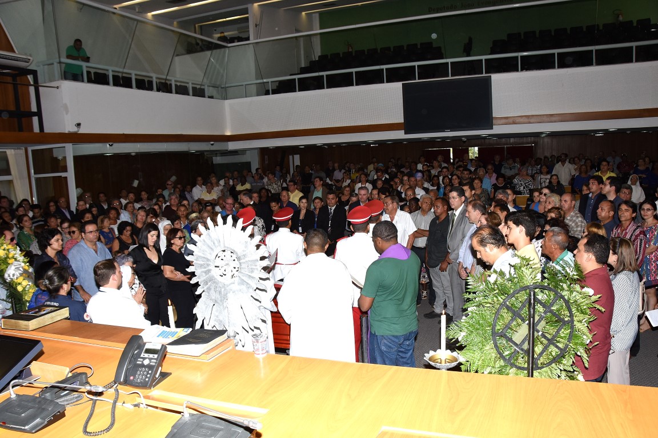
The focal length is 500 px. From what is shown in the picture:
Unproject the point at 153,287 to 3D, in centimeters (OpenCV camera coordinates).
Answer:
(-190, 74, 547)

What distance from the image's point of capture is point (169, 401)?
7.32 ft

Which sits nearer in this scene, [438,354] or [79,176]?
[438,354]

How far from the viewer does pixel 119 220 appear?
27.8ft

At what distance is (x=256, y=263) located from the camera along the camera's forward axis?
3.25 meters

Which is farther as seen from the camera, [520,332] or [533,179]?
[533,179]

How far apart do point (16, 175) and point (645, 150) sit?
1869 cm

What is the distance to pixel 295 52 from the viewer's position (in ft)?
44.9

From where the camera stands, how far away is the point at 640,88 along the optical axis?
36.4 feet

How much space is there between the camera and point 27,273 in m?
4.30

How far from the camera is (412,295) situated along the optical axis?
4.03 m

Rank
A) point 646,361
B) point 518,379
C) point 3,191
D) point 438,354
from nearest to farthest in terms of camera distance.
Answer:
point 518,379 → point 438,354 → point 646,361 → point 3,191

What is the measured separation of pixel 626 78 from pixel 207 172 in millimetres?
10524

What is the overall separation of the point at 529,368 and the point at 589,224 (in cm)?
293

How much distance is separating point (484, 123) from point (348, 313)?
9.32 meters

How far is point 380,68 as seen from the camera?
13.0m

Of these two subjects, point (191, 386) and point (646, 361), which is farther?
point (646, 361)

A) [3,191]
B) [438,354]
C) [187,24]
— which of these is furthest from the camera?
[187,24]

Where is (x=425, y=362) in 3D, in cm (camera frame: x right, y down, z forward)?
(58, 86, 302)

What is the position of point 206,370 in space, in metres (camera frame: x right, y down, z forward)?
(-0.61, 0.75, 2.49)

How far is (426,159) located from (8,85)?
47.0ft

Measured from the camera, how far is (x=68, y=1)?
1004 centimetres

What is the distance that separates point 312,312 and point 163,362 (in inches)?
57.9
